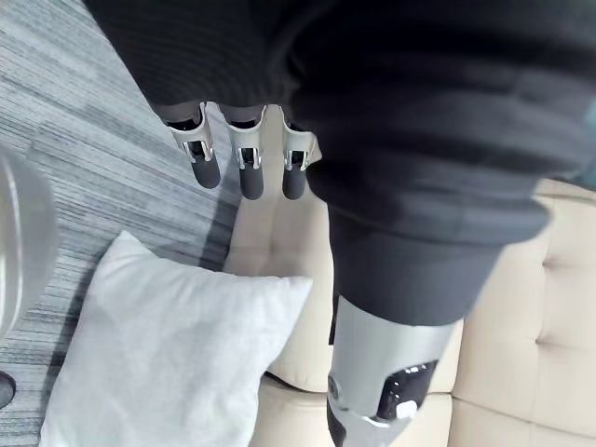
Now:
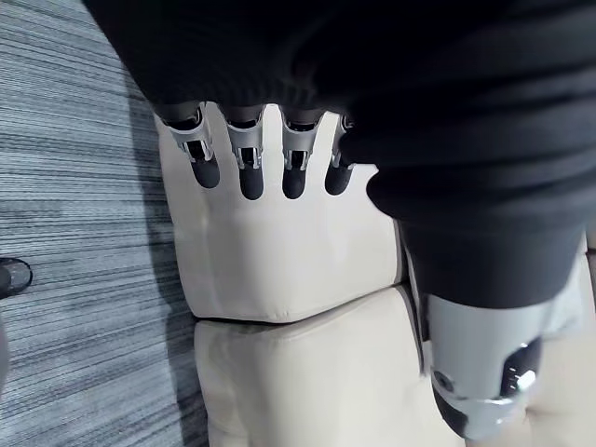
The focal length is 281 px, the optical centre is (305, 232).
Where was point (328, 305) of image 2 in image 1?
hidden
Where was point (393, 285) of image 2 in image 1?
hidden
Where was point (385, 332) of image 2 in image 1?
hidden
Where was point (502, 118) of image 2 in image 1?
on the gripper
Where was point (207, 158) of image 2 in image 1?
on the gripper
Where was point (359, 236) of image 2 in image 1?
hidden
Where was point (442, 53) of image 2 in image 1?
on the gripper
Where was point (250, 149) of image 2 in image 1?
on the gripper
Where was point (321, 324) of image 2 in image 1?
hidden
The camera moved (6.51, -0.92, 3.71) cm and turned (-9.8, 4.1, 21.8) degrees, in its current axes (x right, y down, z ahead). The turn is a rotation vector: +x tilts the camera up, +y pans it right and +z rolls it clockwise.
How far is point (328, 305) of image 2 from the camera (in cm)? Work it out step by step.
Same point in image 1: hidden, so can't triangulate
Depth by eye ≈ 40.2 cm
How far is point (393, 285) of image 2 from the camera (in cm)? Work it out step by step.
Same point in image 1: hidden, so can't triangulate
Depth by eye ≈ 48.3 cm
